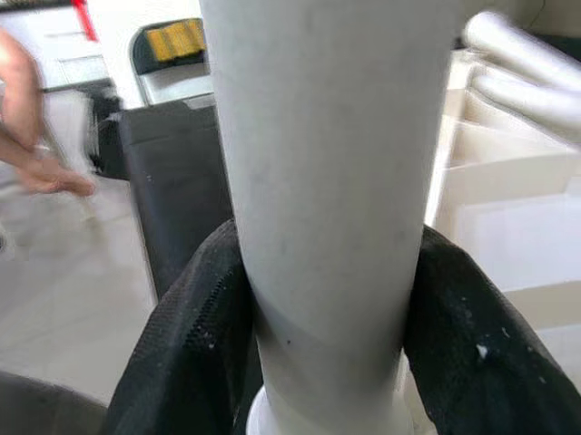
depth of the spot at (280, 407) Around 3.4 inches.
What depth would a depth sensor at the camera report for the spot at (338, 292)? Maybe 2.4 inches.
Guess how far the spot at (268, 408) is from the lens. I'd say 3.7 inches.
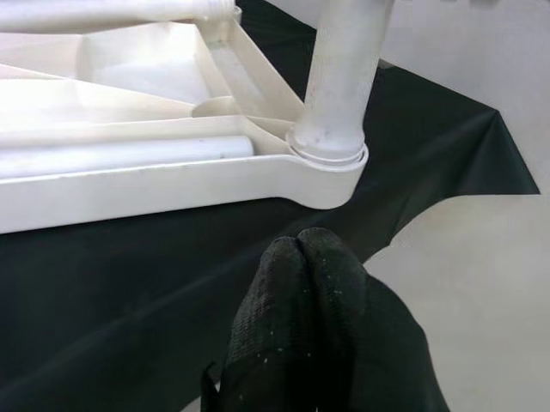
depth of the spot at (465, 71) Around 18.3 inches.
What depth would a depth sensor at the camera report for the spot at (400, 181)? Maybe 13.5 inches.
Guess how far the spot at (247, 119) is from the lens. I'd say 11.2 inches.
